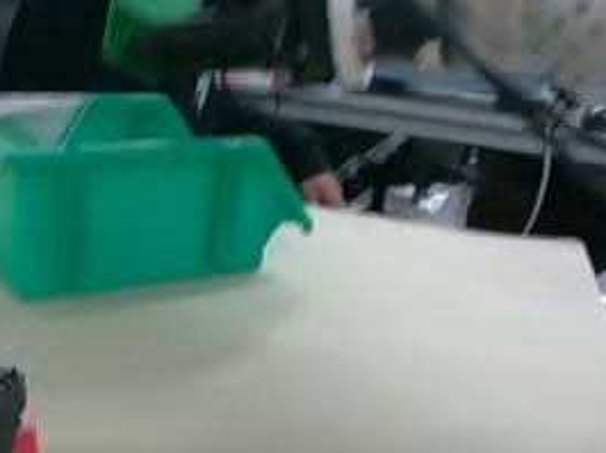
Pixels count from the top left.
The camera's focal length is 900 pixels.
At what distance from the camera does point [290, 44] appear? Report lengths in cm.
Roughly 46.2 centimeters.
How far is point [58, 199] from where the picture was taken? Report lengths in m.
Roughly 0.439 meters.
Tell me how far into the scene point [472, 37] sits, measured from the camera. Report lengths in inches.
Roughly 17.2 inches.
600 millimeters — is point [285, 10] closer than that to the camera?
Yes.
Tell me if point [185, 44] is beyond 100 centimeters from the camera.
No.
